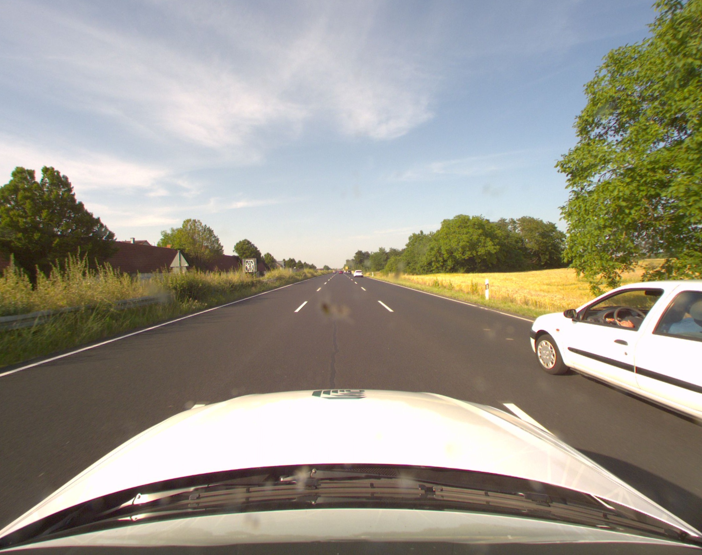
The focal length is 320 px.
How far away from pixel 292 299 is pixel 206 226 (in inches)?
1916

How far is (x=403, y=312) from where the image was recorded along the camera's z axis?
11415mm

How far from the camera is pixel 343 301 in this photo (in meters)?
14.9

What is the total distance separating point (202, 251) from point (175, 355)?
5377 cm

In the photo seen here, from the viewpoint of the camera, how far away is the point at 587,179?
30.1 feet

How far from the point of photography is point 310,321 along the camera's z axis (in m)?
9.39

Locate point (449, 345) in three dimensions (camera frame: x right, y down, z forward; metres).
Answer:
(1.93, 1.32, 6.50)

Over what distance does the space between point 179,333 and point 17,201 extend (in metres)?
28.3

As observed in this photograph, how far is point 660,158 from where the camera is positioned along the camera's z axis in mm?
7548

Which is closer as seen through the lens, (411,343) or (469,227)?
(411,343)

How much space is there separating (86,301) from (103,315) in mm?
548

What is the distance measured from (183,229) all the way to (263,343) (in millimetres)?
57724

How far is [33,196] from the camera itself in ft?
81.7

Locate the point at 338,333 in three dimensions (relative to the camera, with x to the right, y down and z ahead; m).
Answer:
(-0.32, 1.32, 7.71)

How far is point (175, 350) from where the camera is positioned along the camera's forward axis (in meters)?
6.09

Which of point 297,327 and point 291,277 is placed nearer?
point 297,327

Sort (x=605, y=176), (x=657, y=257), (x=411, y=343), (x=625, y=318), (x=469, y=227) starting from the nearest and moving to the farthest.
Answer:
(x=625, y=318) → (x=411, y=343) → (x=605, y=176) → (x=657, y=257) → (x=469, y=227)

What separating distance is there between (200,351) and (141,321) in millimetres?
4646

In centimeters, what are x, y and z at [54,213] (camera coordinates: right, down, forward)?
(-2479, -528, 2539)

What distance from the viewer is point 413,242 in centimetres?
7896

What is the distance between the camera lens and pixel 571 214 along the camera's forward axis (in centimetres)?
880

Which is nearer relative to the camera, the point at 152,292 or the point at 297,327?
the point at 297,327

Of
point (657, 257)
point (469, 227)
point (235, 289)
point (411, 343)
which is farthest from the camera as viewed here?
point (469, 227)
